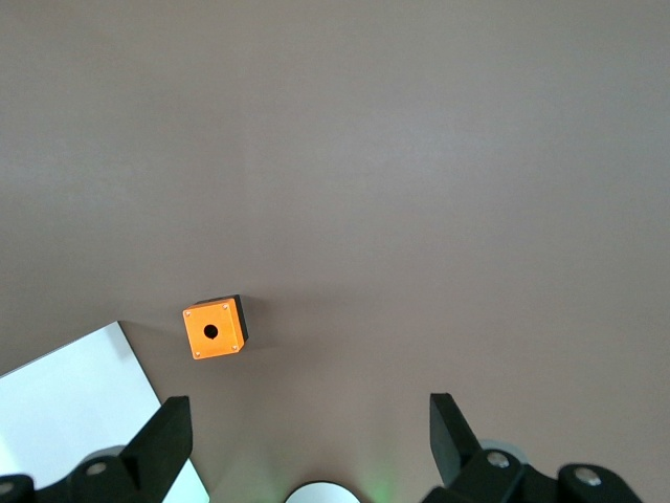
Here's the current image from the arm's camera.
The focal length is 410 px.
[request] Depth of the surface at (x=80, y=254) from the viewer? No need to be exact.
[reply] Around 26 inches
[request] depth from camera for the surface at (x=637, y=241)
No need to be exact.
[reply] Around 25 inches
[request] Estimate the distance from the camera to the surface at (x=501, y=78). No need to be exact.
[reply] Around 24 inches
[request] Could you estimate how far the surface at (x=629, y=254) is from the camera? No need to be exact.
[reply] Around 25 inches
